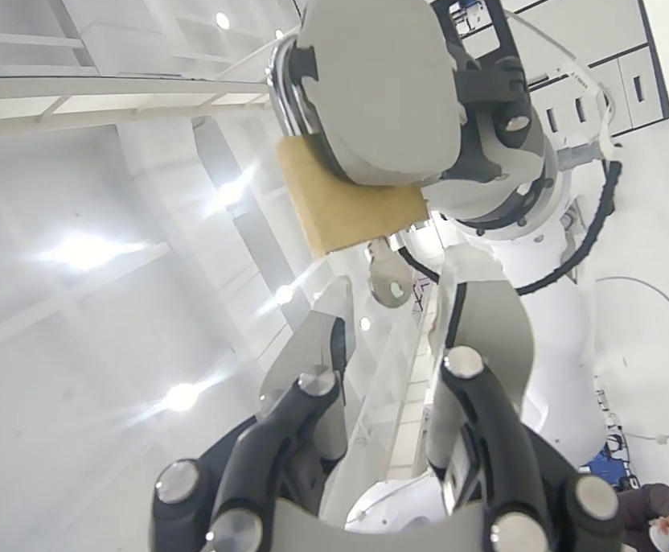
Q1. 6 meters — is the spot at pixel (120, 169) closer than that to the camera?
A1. Yes.

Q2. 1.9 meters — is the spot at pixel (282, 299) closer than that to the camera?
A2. No.

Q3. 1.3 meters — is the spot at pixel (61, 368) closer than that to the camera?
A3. No.

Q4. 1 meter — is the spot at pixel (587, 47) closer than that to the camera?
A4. No.

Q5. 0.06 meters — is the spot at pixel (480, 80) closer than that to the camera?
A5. No.

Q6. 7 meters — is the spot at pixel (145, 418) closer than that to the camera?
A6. Yes.

